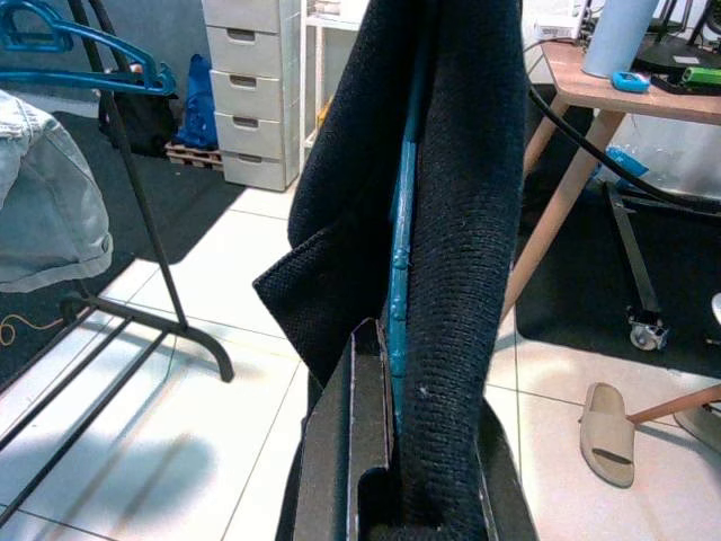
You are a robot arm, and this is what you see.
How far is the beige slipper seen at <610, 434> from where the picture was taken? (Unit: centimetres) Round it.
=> about 100cm
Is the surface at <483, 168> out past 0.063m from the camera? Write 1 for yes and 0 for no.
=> 1
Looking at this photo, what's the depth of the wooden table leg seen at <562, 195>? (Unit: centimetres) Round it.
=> about 86cm
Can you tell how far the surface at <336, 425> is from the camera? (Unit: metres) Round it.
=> about 0.07m
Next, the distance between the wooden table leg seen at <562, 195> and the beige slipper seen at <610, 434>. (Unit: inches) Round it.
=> about 21in
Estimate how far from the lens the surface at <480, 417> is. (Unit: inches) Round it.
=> about 3in
